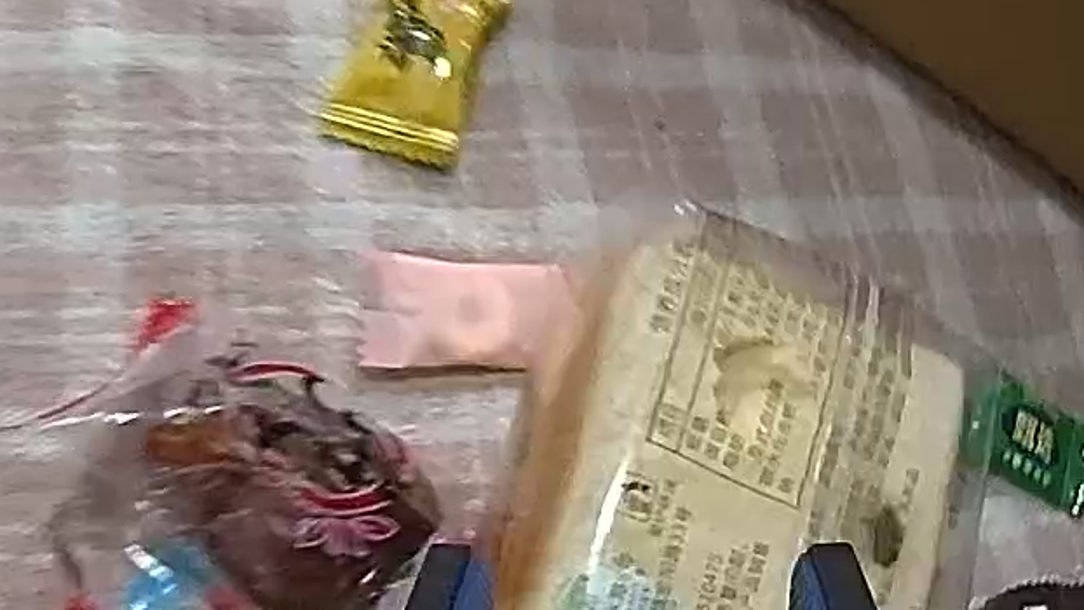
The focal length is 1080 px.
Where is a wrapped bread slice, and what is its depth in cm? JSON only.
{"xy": [717, 515], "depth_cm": 17.7}
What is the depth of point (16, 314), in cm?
17.1
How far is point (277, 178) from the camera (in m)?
0.201
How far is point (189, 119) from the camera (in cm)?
19.7
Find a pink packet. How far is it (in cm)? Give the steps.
Location: (467, 316)
Edge pixels: (462, 374), (469, 262)
Apparent size = √((469 - 462)² + (374 - 262)²) = 112 px
Physical size ≈ 2.2 cm
Distance from the camera = focal length · physical size / apparent size = 1080 · 2.2 / 112 = 21.2 cm
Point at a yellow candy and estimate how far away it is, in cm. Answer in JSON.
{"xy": [415, 61], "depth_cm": 21.2}
